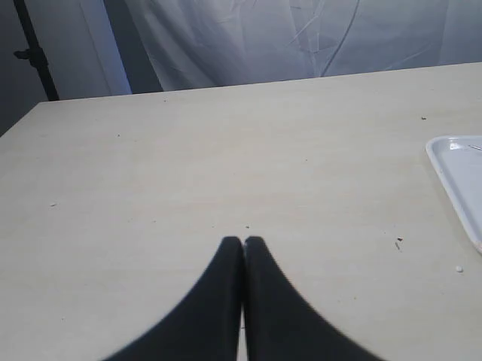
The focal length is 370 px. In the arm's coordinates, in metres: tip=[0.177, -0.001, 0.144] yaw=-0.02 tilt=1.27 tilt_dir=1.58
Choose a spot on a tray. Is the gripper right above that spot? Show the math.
Tray: at (456, 162)
Where the gripper would land: below the image
Gap right in the image ≈ 0.222 m
Gap up in the image ≈ 0.256 m
Image right, in the arm's axes = (cos(yaw), sin(yaw)) = (cos(-0.02), sin(-0.02)) = (1.000, -0.020)
Image up, in the arm's axes = (-sin(yaw), cos(yaw)) = (0.020, 1.000)
Move = gap right × image right + gap up × image up = 0.222 × (1.000, -0.020) + 0.256 × (0.020, 1.000) = (0.227, 0.252) m
Target = tip + move = (0.177, -0.001) + (0.227, 0.252) = (0.404, 0.251) m
Length of the move = √(0.227² + 0.252²) = 0.339 m
Lined up (within 0.02 m)? 0.339 ≥ 0.02, so no
